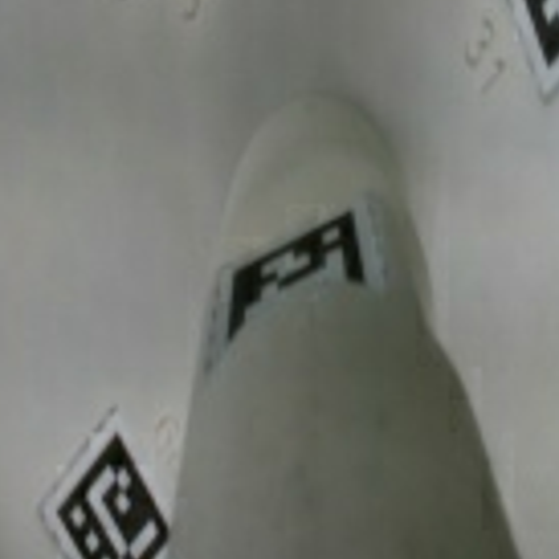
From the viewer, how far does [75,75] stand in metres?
0.138

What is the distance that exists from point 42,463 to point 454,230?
0.331ft

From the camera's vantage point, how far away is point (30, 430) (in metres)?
0.154

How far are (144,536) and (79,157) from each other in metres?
0.054

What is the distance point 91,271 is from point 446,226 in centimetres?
7.9

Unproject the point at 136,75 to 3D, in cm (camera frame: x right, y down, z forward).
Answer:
(-3.0, -2.4, 13.8)

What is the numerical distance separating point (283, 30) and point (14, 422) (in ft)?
0.269

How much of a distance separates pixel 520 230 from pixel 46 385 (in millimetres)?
109

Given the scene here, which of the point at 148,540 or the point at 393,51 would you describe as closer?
the point at 393,51

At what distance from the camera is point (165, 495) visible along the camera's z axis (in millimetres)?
156

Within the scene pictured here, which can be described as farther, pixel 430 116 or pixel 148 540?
pixel 148 540

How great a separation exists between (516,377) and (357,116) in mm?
51

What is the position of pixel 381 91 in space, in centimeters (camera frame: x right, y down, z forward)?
(2.2, -2.2, 13.6)

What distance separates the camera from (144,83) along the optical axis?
0.138 metres

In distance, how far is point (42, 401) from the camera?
152 millimetres

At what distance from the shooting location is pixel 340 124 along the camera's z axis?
13.2cm

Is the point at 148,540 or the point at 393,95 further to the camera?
the point at 148,540

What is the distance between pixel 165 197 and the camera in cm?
14.2

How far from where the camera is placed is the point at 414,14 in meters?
0.133

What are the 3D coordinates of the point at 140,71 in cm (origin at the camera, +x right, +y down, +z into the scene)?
(-2.9, -2.5, 13.7)

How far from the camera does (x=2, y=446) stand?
155 mm
